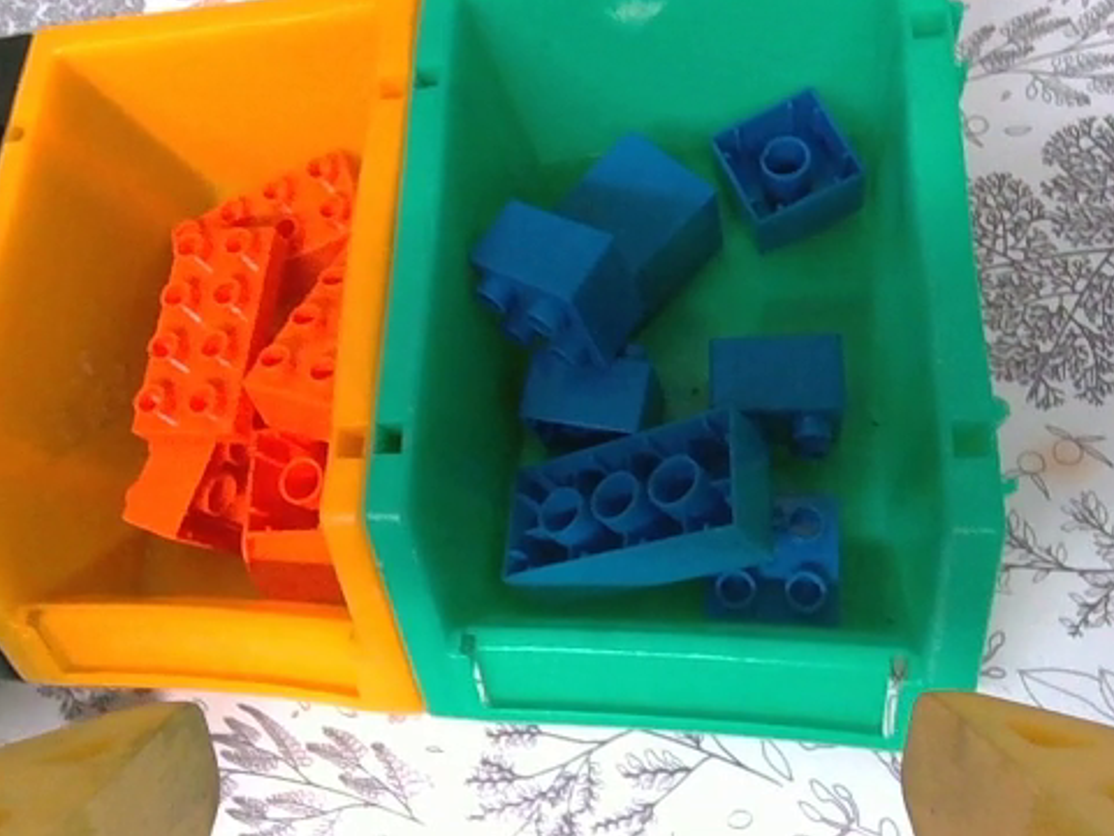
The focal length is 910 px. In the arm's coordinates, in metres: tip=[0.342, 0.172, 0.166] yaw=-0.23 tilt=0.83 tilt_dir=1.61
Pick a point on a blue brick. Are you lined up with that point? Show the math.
Blue brick: pixel (797, 177)
Spot straight below the gripper: (701, 730)
Offset right in the image ≈ 0.035 m
Offset up in the image ≈ 0.139 m
Image right, in the arm's axes = (cos(yaw), sin(yaw)) = (cos(-0.23), sin(-0.23)) = (0.974, -0.228)
Image up, in the arm's axes = (-sin(yaw), cos(yaw)) = (0.228, 0.974)
Move = offset right · image right + offset up · image up = 0.035 · (0.974, -0.228) + 0.139 · (0.228, 0.974) = (0.066, 0.127) m
New position = tip + move = (0.342, 0.172) + (0.066, 0.127) = (0.408, 0.299) m
Distance to move = √(0.066² + 0.127²) = 0.143 m
Lined up (within 0.02 m)? 0.143 ≥ 0.02, so no
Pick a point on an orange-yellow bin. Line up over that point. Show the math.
Orange-yellow bin: pixel (158, 116)
Spot straight below the gripper: (701, 730)
Offset right in the image ≈ -0.150 m
Offset up in the image ≈ 0.179 m
Image right, in the arm's axes = (cos(yaw), sin(yaw)) = (cos(-0.23), sin(-0.23)) = (0.974, -0.228)
Image up, in the arm's axes = (-sin(yaw), cos(yaw)) = (0.228, 0.974)
Move = offset right · image right + offset up · image up = -0.150 · (0.974, -0.228) + 0.179 · (0.228, 0.974) = (-0.105, 0.209) m
New position = tip + move = (0.342, 0.172) + (-0.105, 0.209) = (0.237, 0.381) m
Distance to move = √((-0.105)² + 0.209²) = 0.234 m
Lined up to begin with (within 0.02 m)? 0.234 ≥ 0.02, so no
